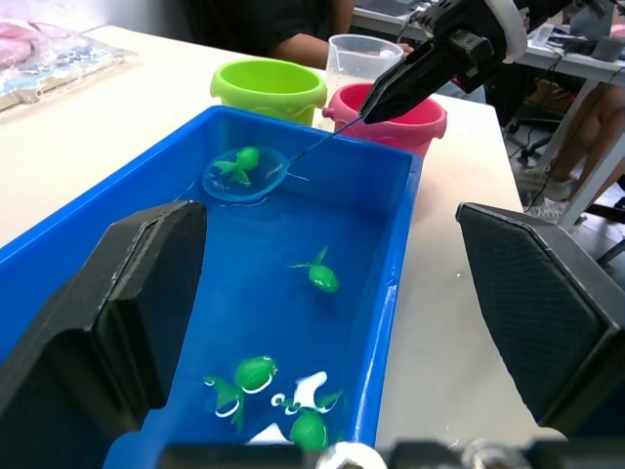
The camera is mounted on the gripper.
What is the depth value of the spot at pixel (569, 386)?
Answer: 2.5in
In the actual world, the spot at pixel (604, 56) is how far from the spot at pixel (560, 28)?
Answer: 12.7in
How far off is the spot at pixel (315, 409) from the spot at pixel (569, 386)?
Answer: 6.2in
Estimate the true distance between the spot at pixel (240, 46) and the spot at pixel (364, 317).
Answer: 34.7in
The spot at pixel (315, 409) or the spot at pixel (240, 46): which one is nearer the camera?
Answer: the spot at pixel (315, 409)
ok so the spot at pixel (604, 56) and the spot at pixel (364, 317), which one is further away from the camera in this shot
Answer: the spot at pixel (604, 56)
